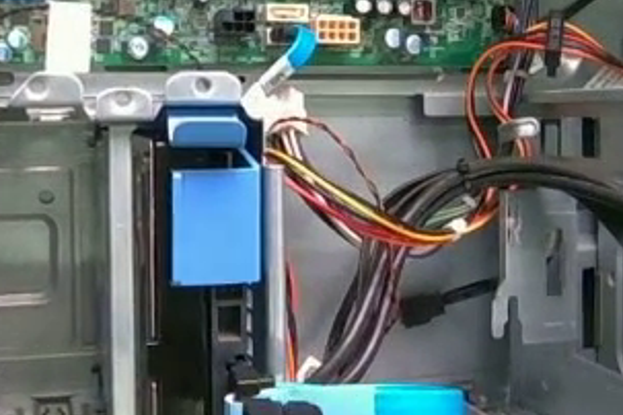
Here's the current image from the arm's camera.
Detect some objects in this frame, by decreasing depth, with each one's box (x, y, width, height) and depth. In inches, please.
blue plastic latch: [171, 150, 92, 138]; 7.3 in
blue plastic latch: [167, 107, 80, 43]; 7.1 in

